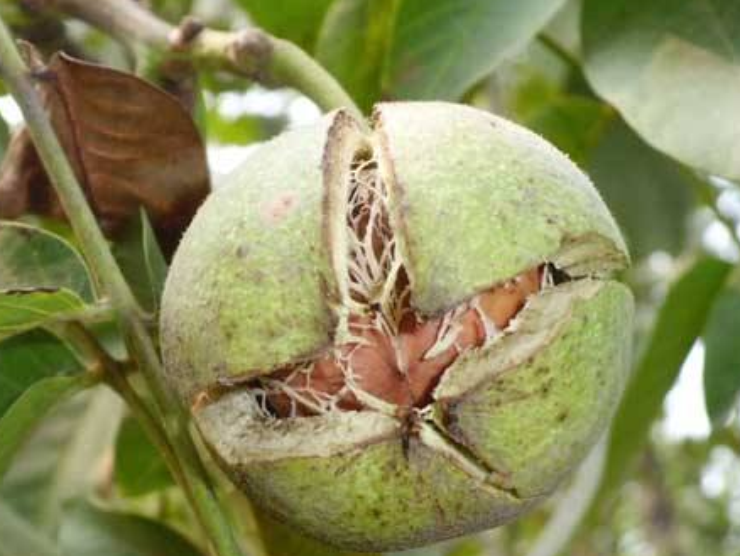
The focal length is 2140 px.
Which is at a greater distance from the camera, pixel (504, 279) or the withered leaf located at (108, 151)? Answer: withered leaf located at (108, 151)
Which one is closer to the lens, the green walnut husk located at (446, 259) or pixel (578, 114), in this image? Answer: green walnut husk located at (446, 259)
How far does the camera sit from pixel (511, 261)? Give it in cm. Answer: 22.0
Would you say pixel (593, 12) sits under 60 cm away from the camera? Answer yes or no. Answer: yes
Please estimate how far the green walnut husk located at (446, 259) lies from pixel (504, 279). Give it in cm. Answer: 0.6
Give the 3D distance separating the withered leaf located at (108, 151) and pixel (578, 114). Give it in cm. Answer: 10.2
